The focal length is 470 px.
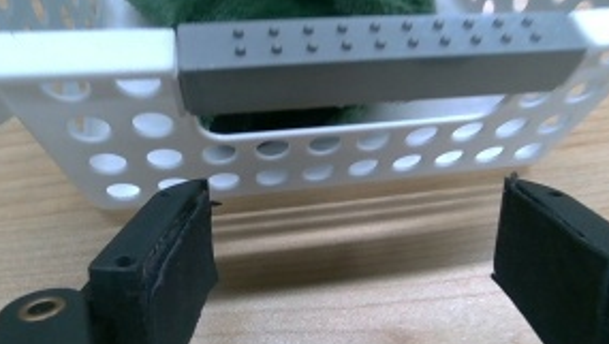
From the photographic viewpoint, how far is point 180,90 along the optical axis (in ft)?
0.276

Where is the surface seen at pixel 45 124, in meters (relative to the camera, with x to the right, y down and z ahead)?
(-0.055, -0.010, 0.099)

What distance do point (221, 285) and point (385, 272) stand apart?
5.0 cm

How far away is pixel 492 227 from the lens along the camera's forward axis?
154 mm

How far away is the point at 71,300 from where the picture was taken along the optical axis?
0.216 feet

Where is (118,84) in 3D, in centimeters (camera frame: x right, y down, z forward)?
(-3.6, -1.7, 9.0)

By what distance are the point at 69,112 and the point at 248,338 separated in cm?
7.5

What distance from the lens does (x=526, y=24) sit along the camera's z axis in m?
0.093

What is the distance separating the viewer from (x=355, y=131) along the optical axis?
12.3cm

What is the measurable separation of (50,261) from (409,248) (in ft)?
0.360

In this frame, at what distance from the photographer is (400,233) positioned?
15.0 centimetres

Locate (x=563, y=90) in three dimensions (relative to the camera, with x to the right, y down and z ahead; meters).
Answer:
(0.068, -0.021, 0.122)

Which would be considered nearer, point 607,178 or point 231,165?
point 231,165

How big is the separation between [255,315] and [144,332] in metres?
0.068

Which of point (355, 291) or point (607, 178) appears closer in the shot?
point (355, 291)

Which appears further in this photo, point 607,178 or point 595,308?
point 607,178

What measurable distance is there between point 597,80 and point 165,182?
11.9 centimetres

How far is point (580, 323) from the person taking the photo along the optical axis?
0.074 m

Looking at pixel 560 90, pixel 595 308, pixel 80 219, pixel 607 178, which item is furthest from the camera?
pixel 607 178

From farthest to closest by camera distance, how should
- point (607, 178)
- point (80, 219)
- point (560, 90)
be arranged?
1. point (607, 178)
2. point (80, 219)
3. point (560, 90)

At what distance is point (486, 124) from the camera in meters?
0.132

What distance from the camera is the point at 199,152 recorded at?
0.120 meters

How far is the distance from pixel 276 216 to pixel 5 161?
9.3 centimetres
